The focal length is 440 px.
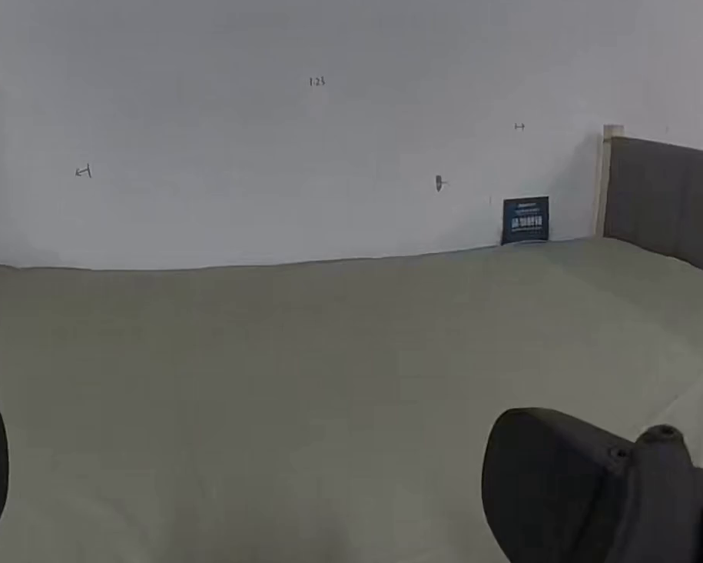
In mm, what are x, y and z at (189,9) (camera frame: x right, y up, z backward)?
(-377, 667, -872)

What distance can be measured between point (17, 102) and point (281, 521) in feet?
3.805

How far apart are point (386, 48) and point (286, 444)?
0.960 m

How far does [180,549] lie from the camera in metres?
0.353

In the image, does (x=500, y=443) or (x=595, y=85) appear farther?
(x=595, y=85)

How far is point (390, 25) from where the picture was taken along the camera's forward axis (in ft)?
3.291

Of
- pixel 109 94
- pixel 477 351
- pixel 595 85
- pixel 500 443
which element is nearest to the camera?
pixel 500 443

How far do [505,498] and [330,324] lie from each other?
72.0 cm

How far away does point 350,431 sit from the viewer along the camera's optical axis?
54.1 cm

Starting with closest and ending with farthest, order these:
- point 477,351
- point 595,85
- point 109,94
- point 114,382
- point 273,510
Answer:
point 273,510 < point 114,382 < point 477,351 < point 109,94 < point 595,85

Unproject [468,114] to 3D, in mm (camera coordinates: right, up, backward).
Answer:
(341, 444, -1139)

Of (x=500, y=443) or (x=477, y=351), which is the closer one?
(x=500, y=443)

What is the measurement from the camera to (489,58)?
1093 mm

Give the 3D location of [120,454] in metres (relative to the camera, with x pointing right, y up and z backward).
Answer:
(-0.262, -0.220, -0.452)

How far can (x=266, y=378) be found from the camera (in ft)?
2.083

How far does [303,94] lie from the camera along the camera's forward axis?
101.9cm

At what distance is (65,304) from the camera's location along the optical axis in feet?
2.609

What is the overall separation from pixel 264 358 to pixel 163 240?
57.8cm

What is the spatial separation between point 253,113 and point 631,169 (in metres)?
1.095

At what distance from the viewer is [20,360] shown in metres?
0.585

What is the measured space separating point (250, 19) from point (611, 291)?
41.98 inches

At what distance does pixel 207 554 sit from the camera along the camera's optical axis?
1.159 feet

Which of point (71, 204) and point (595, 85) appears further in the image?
point (595, 85)
